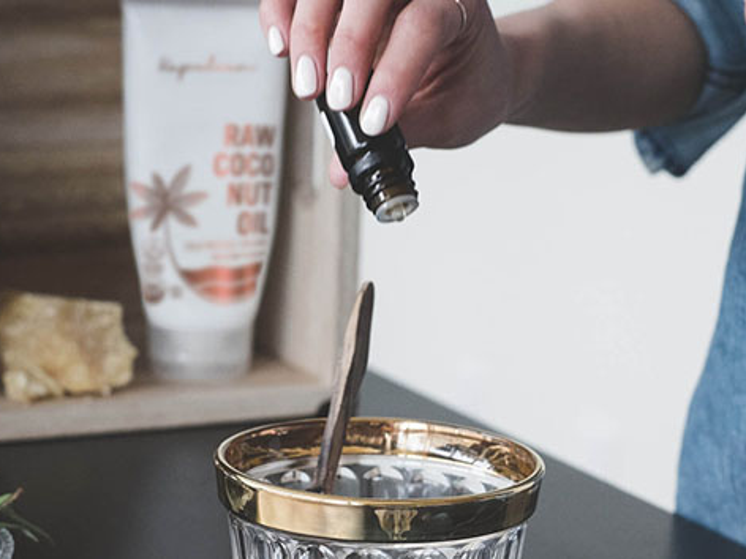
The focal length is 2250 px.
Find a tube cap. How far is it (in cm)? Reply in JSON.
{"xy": [199, 352], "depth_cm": 108.0}
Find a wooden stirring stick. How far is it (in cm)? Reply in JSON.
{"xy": [346, 387], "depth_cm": 69.6}
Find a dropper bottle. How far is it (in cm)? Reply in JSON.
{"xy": [373, 165], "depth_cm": 73.3}
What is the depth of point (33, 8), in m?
1.085
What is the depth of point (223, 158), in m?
1.068
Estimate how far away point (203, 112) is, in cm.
105.9
